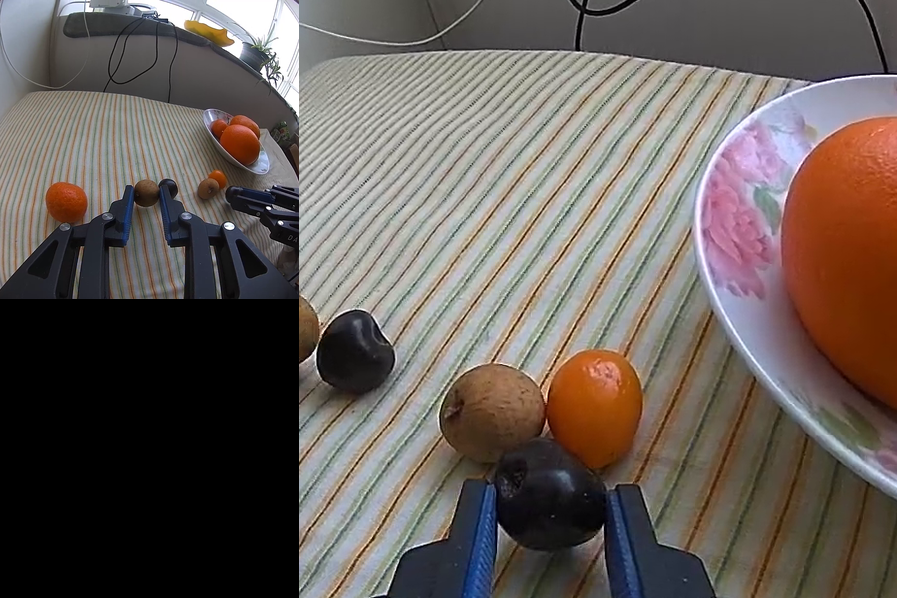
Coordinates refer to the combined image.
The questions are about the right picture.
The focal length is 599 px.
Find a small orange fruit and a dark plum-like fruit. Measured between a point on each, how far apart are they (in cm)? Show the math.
Small orange fruit: pixel (595, 408), depth ≈ 14.1 cm
Dark plum-like fruit: pixel (549, 508), depth ≈ 11.7 cm
Gap across the image ≈ 2.1 cm
Depth gap = 14.1 - 11.7 = 2.4 cm
Distance = √(gap across the image² + depth gap²) = √(2.1² + 2.4²) = 3.2 cm
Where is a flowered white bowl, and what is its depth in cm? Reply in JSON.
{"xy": [744, 222], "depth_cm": 15.6}
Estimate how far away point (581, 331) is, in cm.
18.0
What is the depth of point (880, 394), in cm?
11.4
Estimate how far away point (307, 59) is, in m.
0.42
